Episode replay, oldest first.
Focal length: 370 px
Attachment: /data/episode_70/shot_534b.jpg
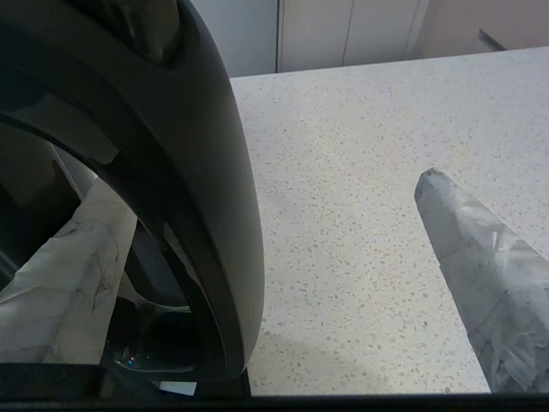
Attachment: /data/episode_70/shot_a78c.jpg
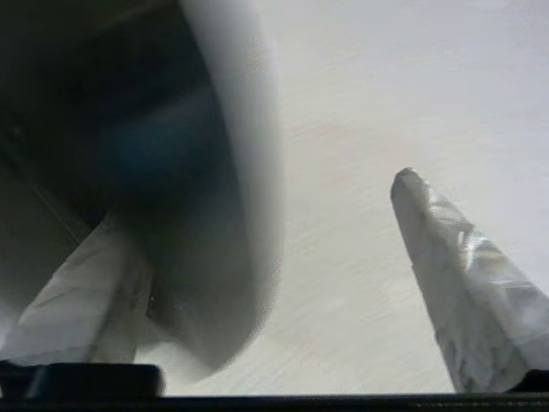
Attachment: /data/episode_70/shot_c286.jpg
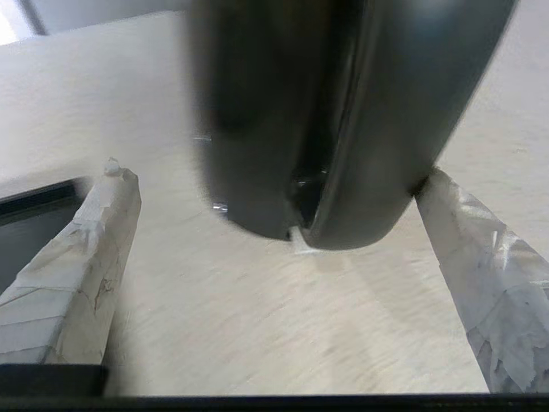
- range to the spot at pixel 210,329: 21.8 centimetres
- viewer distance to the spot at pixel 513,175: 29.3 centimetres
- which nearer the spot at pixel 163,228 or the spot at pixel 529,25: the spot at pixel 163,228
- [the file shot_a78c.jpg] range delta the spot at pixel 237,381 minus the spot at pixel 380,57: -14.4 centimetres
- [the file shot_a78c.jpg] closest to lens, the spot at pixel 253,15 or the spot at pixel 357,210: the spot at pixel 357,210
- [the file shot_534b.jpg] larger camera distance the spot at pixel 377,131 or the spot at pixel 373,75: the spot at pixel 373,75
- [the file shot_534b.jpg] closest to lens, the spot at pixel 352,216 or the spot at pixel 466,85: the spot at pixel 352,216
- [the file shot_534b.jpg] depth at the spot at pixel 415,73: 45.7 centimetres
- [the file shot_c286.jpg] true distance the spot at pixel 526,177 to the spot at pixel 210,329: 26.0 centimetres
